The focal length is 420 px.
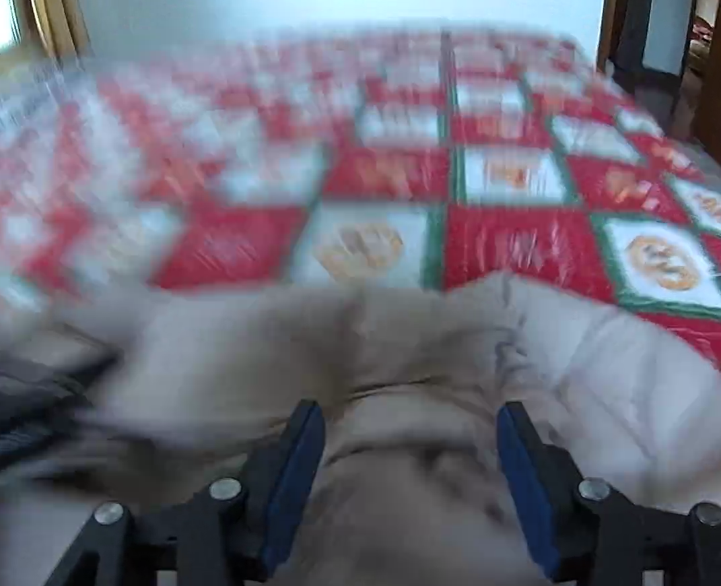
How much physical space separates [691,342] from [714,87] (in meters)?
2.461

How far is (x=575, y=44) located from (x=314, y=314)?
886 mm

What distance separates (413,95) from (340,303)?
336 mm

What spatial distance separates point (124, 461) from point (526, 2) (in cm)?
197.4

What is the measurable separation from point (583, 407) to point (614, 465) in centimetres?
2.5

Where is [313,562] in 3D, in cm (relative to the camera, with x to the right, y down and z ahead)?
(-1.5, 7.4, 9.7)

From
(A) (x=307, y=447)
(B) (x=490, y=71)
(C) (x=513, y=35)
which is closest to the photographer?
(A) (x=307, y=447)

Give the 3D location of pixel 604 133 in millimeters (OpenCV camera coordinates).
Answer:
(228, -157, 325)

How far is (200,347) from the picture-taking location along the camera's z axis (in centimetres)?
15.5

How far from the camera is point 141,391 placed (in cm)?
14.4

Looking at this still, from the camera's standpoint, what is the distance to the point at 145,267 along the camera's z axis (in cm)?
24.1

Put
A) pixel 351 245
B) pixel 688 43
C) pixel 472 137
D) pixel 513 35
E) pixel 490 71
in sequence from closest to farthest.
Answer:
pixel 351 245 < pixel 472 137 < pixel 490 71 < pixel 513 35 < pixel 688 43

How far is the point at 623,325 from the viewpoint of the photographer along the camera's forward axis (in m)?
0.138

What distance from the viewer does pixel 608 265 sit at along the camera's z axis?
200 millimetres

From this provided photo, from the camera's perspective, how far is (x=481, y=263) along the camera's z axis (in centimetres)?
21.1

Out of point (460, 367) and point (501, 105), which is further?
point (501, 105)

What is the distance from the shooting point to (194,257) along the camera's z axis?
0.791 feet

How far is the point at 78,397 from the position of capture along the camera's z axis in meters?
0.134

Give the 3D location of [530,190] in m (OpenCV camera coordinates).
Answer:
(0.114, -0.071, 0.258)

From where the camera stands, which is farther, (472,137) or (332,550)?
(472,137)

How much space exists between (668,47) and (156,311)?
13.405 feet

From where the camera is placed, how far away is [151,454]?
12.9 cm

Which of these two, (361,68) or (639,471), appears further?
(361,68)
